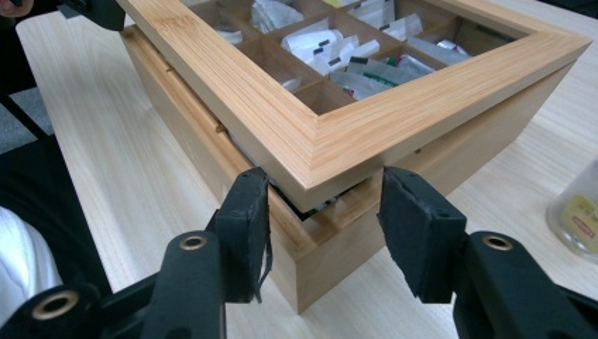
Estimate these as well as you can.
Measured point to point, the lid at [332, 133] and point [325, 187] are 2.0 centimeters apart.
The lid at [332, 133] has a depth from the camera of 9.8 centimeters.
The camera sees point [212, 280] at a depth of 5.4 centimeters.
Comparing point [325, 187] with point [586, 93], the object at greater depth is point [586, 93].
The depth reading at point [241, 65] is 13.4 centimeters.
